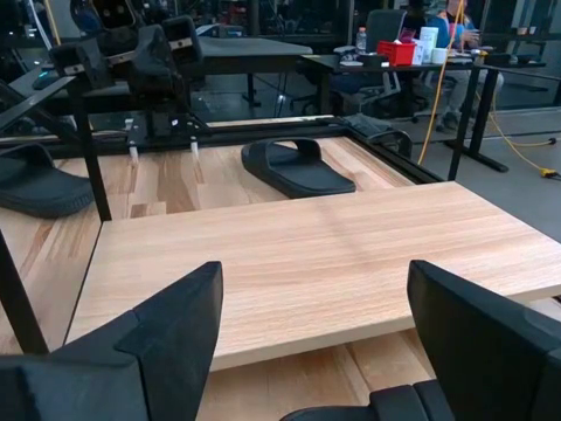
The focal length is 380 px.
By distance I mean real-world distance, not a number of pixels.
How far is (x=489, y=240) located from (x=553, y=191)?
2934 millimetres

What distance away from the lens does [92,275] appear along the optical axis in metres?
0.296

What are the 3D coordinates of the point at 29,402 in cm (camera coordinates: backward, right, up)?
(-3.6, -2.4, -1.9)

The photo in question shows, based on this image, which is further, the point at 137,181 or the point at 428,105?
the point at 428,105

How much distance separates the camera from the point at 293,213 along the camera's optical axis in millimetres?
394

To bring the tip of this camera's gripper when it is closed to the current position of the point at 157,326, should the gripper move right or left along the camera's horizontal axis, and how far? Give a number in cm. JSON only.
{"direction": "left", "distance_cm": 3.4}

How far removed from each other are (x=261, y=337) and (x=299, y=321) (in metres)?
0.031

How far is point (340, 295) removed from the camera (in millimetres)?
285

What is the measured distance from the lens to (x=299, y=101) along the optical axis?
11.252 feet

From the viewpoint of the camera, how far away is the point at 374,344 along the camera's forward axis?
0.298 meters

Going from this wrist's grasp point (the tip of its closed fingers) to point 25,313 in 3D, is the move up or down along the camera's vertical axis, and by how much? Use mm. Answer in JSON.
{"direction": "down", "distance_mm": 34}

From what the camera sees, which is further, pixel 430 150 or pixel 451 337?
pixel 430 150

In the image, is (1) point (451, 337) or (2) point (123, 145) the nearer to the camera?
(1) point (451, 337)

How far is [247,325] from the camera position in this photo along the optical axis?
10.09 inches

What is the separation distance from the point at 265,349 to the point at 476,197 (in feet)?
1.028

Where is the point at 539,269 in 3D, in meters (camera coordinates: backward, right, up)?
(-0.309, 0.216, -0.049)

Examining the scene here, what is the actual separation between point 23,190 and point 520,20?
4770 millimetres

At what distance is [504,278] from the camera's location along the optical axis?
0.300m

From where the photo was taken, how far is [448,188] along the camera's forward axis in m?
0.444

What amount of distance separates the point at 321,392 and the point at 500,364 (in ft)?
0.715

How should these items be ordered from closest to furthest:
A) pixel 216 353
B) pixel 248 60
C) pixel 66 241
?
pixel 216 353, pixel 66 241, pixel 248 60

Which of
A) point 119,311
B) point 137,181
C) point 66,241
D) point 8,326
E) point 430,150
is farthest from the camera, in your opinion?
point 430,150

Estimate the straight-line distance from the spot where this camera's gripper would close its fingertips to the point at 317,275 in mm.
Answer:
201

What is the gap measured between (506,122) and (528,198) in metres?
1.908

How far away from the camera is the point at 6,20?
311.5cm

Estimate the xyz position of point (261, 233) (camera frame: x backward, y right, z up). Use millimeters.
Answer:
(-359, -18, -22)

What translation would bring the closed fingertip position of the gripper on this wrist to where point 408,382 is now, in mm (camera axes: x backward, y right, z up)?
(-158, 80, -104)
